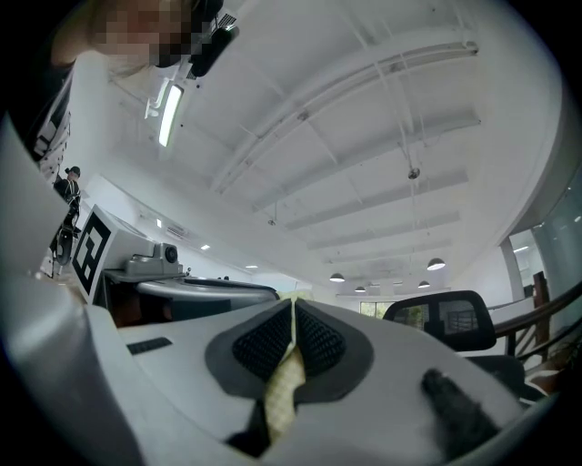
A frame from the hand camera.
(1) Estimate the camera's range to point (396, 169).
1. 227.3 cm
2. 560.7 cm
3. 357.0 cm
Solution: 1
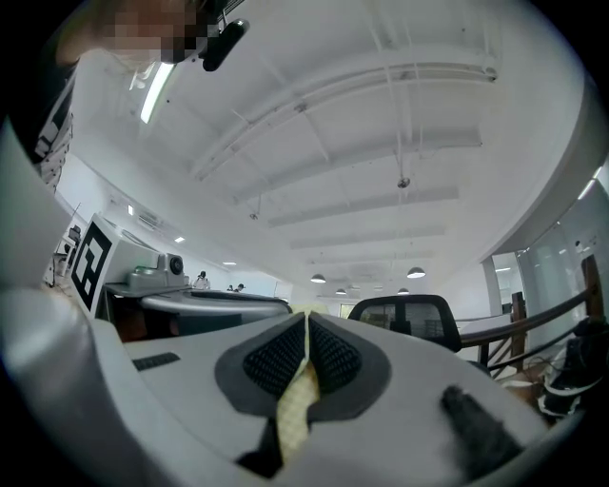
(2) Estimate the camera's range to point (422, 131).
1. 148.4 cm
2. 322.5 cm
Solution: 1
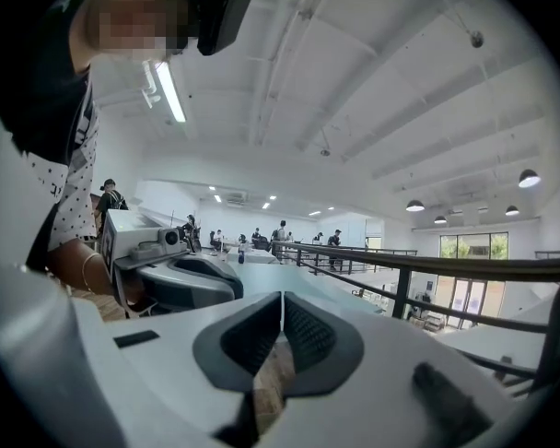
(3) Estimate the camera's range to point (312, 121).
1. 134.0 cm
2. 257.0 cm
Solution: 2
